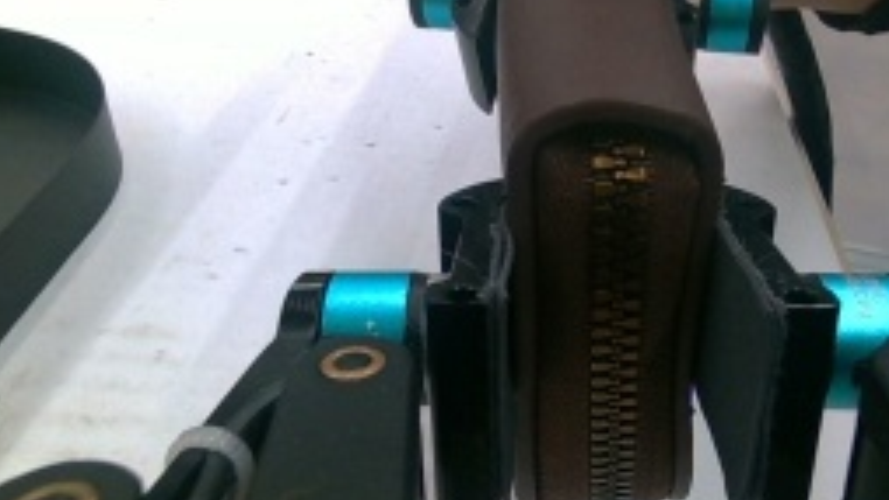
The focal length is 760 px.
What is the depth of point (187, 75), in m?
0.353
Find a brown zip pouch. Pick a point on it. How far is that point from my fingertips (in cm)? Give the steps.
Where the fingertips would meet: at (597, 287), depth ≈ 11.4 cm
Brown zip pouch: at (610, 152), depth ≈ 8.6 cm
Ahead = object depth - fingertip depth = 8.6 - 11.4 = -2.8 cm
Right of the fingertips ≈ -0.1 cm
Down from the fingertips ≈ -1.7 cm
Straight-line distance = sqrt(ahead^2 + right^2 + down^2) = sqrt((-2.8)^2 + (-0.1)^2 + (-1.7)^2) = 3.3 cm
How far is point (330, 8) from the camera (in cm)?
42.3
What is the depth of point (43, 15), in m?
0.382
